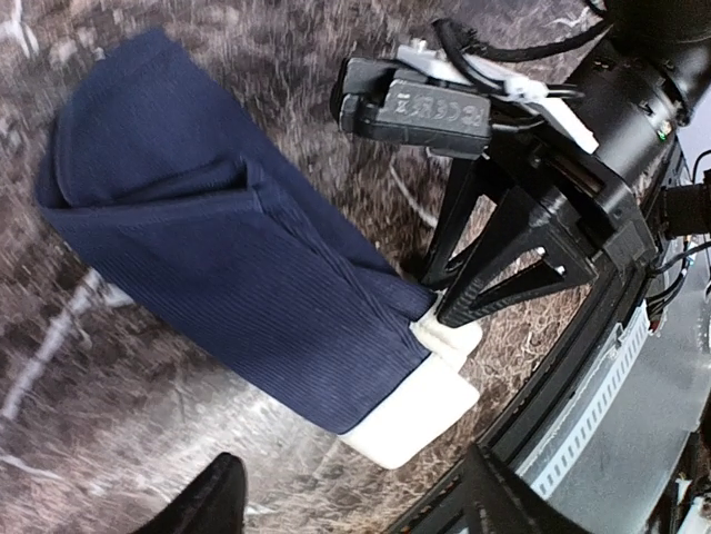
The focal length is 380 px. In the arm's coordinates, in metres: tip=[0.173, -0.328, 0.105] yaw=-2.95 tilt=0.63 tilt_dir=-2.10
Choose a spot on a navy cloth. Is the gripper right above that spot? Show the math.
Navy cloth: pixel (163, 186)
Spot straight below the gripper: (275, 393)
Gap right in the picture ≈ -0.050 m
Gap up in the picture ≈ 0.094 m
Picture right, in the arm's axes = (cos(yaw), sin(yaw)) = (cos(-2.95), sin(-2.95)) = (-0.982, -0.190)
Picture up, in the arm's axes = (-sin(yaw), cos(yaw)) = (0.190, -0.982)
Move = gap right × picture right + gap up × picture up = -0.050 × (-0.982, -0.190) + 0.094 × (0.190, -0.982) = (0.067, -0.083) m
New position = tip + move = (0.173, -0.328) + (0.067, -0.083) = (0.240, -0.411) m
Length of the move = √(0.067² + (-0.083)²) = 0.107 m
Lined up (within 0.02 m)? 0.107 ≥ 0.02, so no
